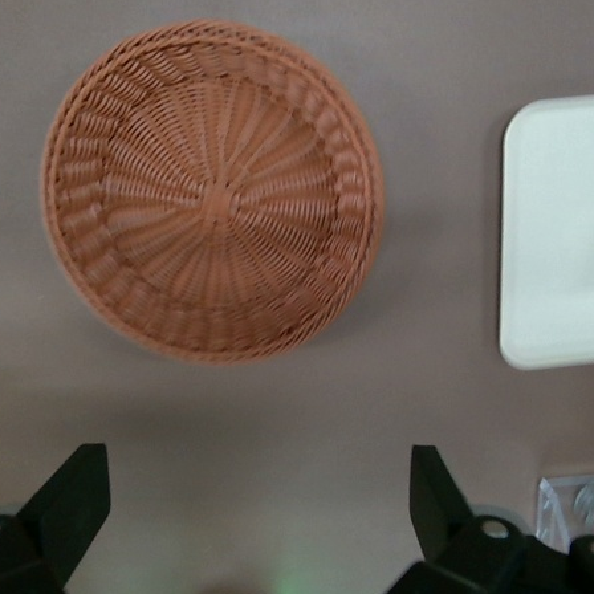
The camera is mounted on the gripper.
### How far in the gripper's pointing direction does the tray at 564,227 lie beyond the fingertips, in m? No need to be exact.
0.35 metres.

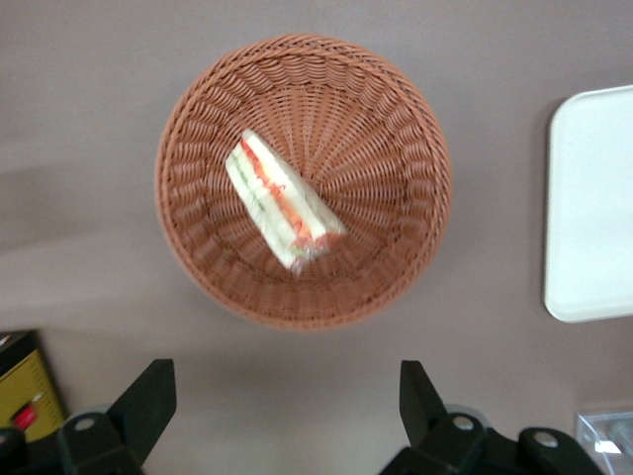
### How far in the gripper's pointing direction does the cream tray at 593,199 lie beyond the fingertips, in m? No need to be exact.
0.28 metres.

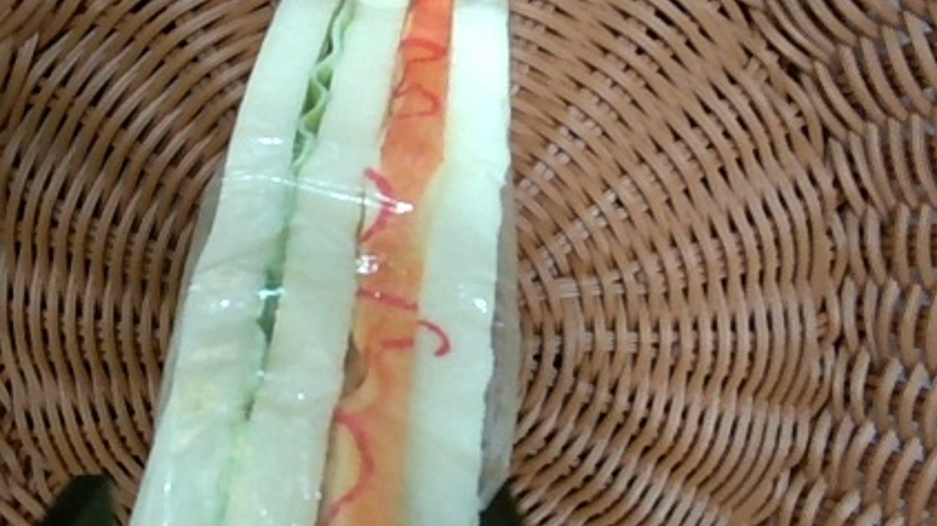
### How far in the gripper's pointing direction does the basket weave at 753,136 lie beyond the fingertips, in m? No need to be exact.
0.05 metres.

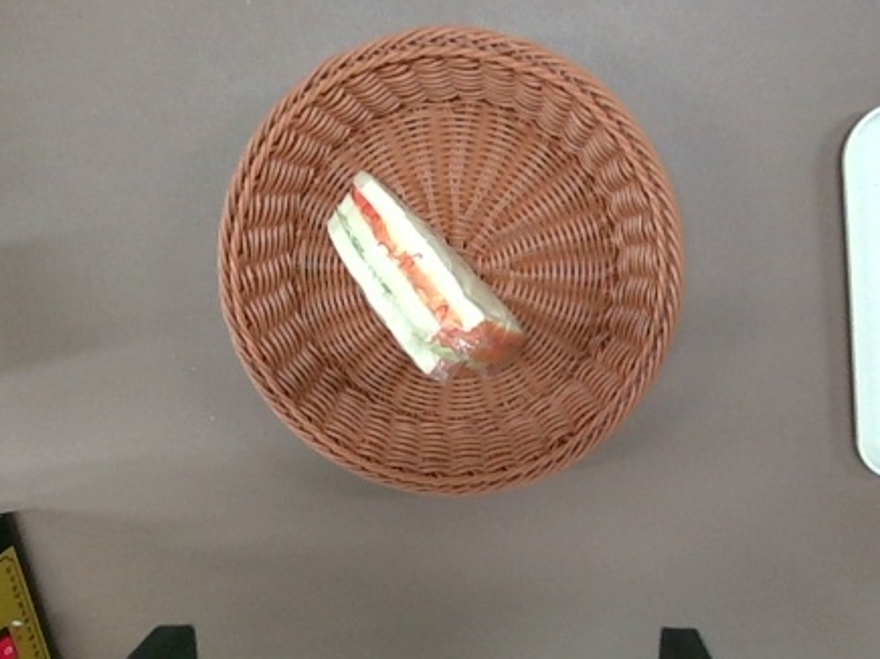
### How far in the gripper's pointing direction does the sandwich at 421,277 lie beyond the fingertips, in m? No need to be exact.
0.30 metres.

